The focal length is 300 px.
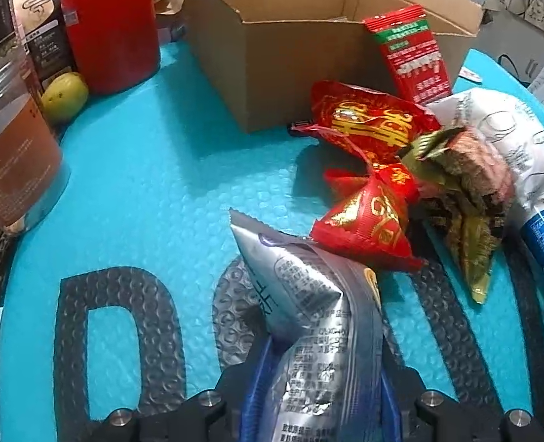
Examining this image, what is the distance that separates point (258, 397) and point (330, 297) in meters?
0.04

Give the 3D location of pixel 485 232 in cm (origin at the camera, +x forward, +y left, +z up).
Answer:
(12.5, -10.7, -0.2)

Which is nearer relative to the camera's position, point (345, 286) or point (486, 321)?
point (345, 286)

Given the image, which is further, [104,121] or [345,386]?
[104,121]

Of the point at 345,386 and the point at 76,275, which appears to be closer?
the point at 345,386

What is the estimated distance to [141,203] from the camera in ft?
0.59

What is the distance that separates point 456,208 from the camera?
0.14 metres

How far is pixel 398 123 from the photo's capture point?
177 millimetres

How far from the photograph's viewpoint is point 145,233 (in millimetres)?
166

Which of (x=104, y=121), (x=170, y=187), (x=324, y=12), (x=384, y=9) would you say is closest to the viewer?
(x=170, y=187)

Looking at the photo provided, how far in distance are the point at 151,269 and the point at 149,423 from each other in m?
0.09

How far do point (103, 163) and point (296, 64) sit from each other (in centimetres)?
15.9

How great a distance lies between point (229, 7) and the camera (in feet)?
0.50

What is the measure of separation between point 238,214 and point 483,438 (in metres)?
0.11

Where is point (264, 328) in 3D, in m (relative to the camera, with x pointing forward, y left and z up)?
(0.131, 0.004, -0.048)

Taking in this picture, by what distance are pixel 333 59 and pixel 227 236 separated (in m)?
0.14

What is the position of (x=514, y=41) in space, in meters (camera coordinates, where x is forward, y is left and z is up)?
(1.378, -1.645, 1.416)

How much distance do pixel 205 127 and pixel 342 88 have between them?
0.11 meters

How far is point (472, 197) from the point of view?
0.402 ft

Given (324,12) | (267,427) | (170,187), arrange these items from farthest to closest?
(324,12) → (170,187) → (267,427)

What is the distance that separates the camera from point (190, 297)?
14.1 cm

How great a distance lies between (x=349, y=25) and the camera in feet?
0.55

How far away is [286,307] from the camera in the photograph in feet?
0.31
